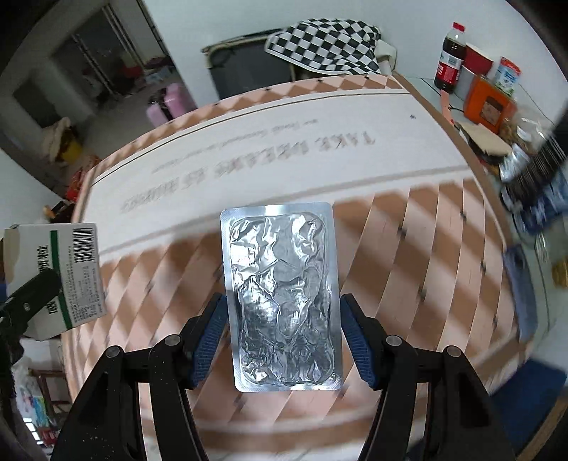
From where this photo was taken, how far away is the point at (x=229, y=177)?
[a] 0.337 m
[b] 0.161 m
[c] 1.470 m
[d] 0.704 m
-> a
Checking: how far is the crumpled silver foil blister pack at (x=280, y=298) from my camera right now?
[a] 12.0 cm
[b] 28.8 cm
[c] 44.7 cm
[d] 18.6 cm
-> a
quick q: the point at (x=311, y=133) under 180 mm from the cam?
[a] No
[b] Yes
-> a
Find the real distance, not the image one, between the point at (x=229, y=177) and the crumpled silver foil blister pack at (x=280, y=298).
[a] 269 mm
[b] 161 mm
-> a
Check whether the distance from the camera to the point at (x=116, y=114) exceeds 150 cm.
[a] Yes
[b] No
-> a
